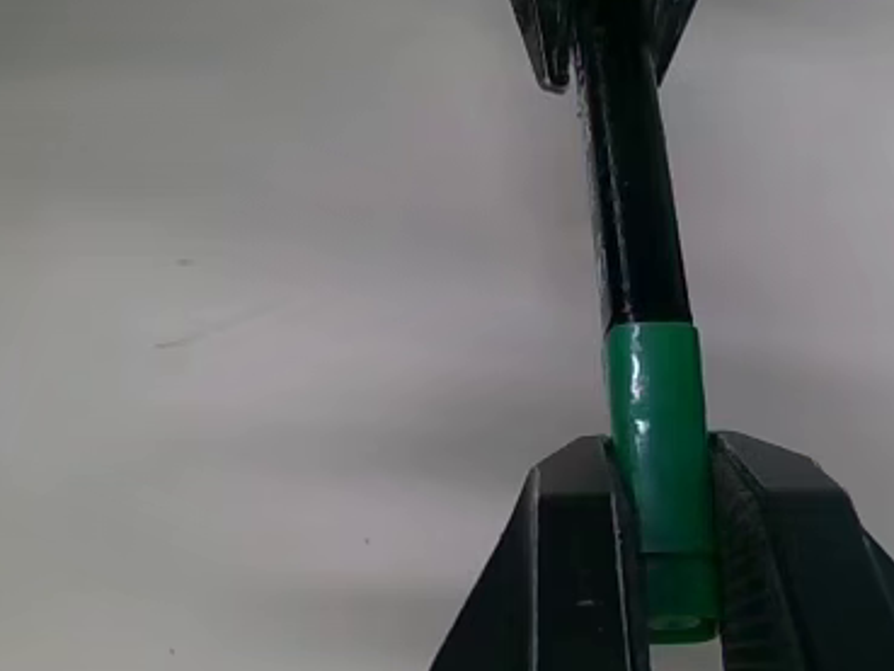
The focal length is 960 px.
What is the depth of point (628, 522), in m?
0.076
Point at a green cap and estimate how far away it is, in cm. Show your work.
Location: (657, 468)
Opposite edges: (649, 323), (677, 642)
Size in the image = sqrt((677 - 649)^2 + (642 - 323)^2) = 320 px
Physical size: about 3.3 cm
Depth = focal length * physical size / size in the image = 960 * 3.3 / 320 = 9.9 cm
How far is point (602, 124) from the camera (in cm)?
11.1
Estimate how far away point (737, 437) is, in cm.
9.4
